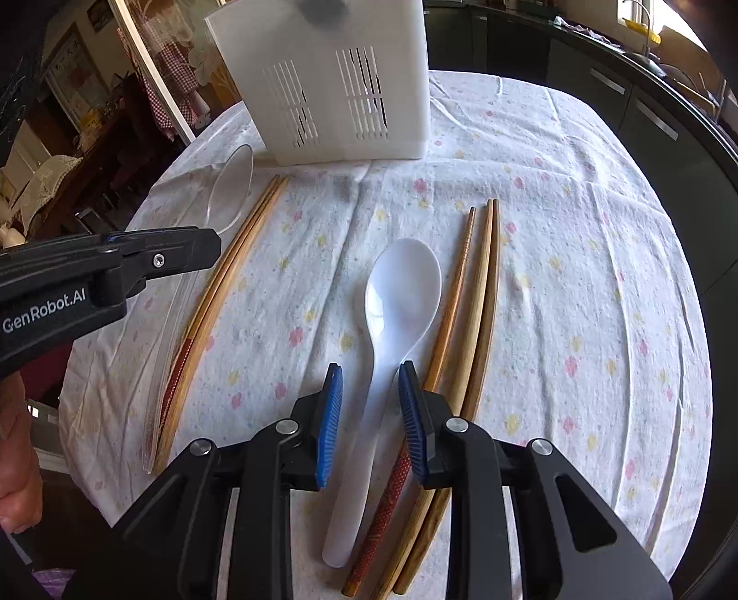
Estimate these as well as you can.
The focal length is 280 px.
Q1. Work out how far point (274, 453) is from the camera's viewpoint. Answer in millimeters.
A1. That's 67 mm.

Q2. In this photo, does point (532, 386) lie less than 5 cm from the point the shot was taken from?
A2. No.

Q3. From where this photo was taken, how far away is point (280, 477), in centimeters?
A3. I'd say 6.0 cm.

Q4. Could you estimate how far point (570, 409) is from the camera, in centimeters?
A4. That's 10.6 cm.

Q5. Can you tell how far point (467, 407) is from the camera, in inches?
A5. It's about 4.5 in away.

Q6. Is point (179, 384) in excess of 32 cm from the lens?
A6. No.

